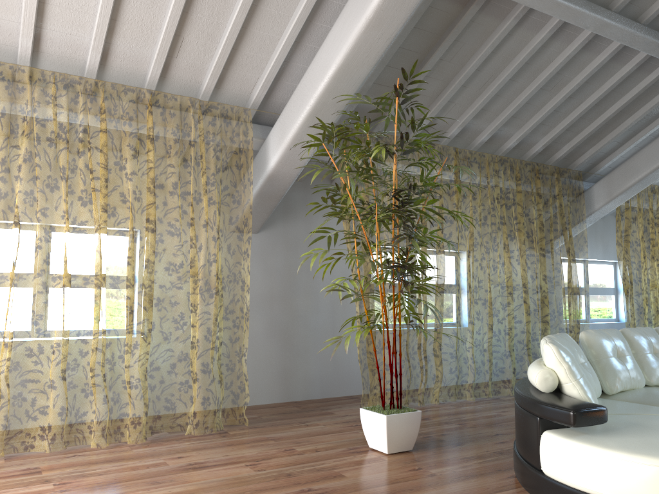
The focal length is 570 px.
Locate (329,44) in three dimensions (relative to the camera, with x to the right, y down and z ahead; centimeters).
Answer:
(0, -141, 398)

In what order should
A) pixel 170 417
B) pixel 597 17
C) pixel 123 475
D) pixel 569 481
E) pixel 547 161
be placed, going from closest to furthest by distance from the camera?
pixel 569 481, pixel 123 475, pixel 597 17, pixel 547 161, pixel 170 417

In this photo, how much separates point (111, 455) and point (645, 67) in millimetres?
5873

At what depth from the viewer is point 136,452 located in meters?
3.74

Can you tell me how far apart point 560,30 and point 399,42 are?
4.98 feet

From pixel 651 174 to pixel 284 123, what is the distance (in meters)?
4.45

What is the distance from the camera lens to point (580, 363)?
3.59 meters

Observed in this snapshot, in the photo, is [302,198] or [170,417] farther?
[170,417]

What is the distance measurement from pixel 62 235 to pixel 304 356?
6956 mm

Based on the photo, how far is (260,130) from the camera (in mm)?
4945

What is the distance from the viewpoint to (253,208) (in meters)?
5.18

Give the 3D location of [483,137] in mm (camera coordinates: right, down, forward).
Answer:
(1615, -1143, 5978)

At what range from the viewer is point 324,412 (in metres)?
5.09

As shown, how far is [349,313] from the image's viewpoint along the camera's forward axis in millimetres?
6080

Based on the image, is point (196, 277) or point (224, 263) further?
point (196, 277)

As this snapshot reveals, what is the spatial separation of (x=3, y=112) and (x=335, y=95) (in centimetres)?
925

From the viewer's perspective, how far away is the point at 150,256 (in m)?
16.9

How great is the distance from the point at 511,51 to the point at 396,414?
10.9ft

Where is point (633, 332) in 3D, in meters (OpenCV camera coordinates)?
(2.21, 0.62, 4.15)

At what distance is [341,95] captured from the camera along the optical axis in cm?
394

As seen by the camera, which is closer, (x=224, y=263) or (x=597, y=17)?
(x=597, y=17)

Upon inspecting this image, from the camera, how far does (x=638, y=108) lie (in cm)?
628

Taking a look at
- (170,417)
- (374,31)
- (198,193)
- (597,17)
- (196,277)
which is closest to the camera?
(374,31)
